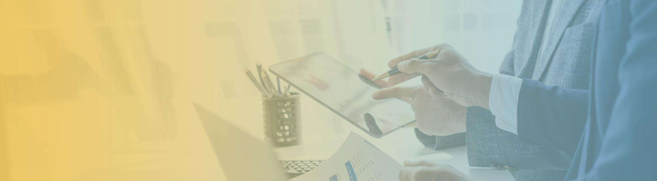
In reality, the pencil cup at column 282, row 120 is 7.4 centimetres wide.
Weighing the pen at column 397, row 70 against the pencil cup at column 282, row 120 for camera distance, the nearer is the pen.
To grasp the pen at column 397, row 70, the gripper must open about 1.1 centimetres.
